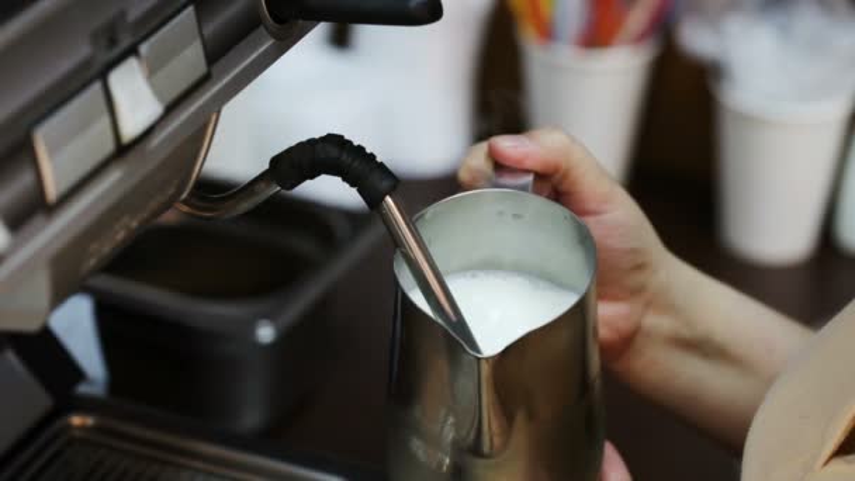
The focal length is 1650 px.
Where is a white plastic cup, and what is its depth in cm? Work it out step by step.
Pixel: (589, 94)
Opposite edges: (521, 44), (637, 127)
Size in the image = sqrt((637 - 521)^2 + (127 - 44)^2) = 143 px
True size ≈ 9.5 cm
Distance = focal length * true size / size in the image = 1650 * 9.5 / 143 = 109.6 cm
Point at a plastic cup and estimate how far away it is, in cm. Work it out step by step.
Pixel: (775, 173)
Opposite edges: (765, 265), (783, 103)
Size in the image = sqrt((783 - 765)^2 + (265 - 103)^2) = 163 px
True size ≈ 10.5 cm
Distance = focal length * true size / size in the image = 1650 * 10.5 / 163 = 106.3 cm
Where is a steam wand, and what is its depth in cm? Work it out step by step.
Pixel: (369, 190)
Opposite edges: (267, 168), (478, 348)
Size in the image = sqrt((478 - 267)^2 + (348 - 168)^2) = 277 px
True size ≈ 10.8 cm
Distance = focal length * true size / size in the image = 1650 * 10.8 / 277 = 64.3 cm
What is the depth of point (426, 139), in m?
1.150
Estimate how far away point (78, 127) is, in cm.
57.3
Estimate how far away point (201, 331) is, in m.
0.891
